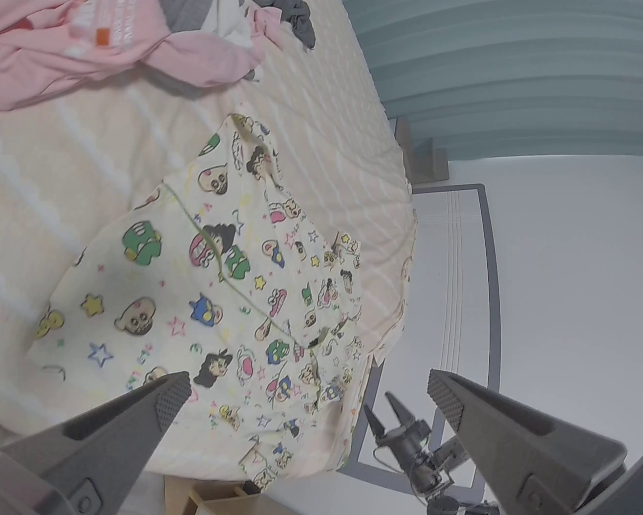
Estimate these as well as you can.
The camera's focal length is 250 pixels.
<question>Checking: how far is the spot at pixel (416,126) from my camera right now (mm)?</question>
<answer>roughly 1501 mm</answer>
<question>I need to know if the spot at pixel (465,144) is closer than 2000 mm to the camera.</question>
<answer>yes</answer>
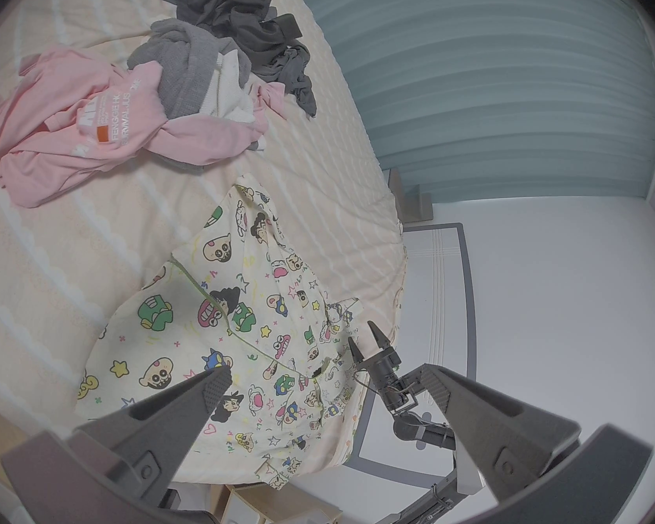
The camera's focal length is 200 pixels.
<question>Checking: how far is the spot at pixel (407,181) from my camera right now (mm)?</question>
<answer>roughly 1547 mm</answer>
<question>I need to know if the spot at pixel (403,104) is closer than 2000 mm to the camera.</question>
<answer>yes</answer>
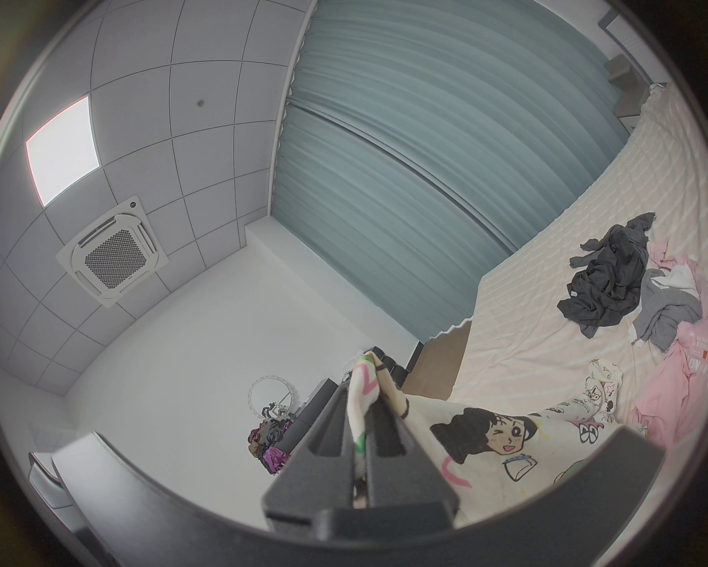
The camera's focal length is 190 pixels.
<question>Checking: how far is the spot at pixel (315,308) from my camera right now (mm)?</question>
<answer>roughly 2513 mm</answer>
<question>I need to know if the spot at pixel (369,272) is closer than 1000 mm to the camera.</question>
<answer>no</answer>
